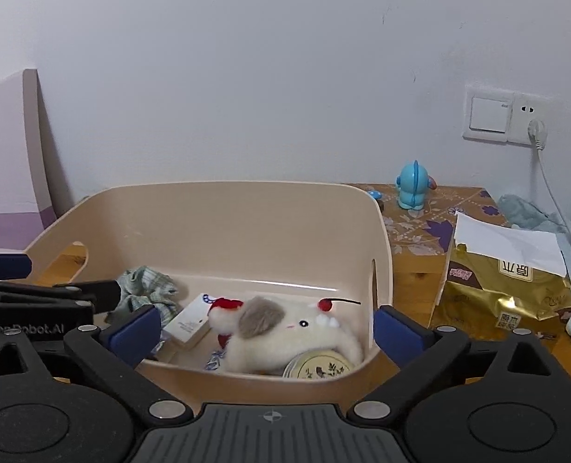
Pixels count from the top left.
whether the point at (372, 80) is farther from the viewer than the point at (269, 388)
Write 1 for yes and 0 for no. 1
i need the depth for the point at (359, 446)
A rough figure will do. Around 5 centimeters.
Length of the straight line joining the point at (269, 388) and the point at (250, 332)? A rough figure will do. Around 8 centimeters.
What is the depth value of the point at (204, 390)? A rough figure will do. Around 16 centimeters.
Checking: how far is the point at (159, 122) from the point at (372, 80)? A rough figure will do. Around 37 centimeters.
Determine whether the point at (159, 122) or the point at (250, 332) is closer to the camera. The point at (250, 332).
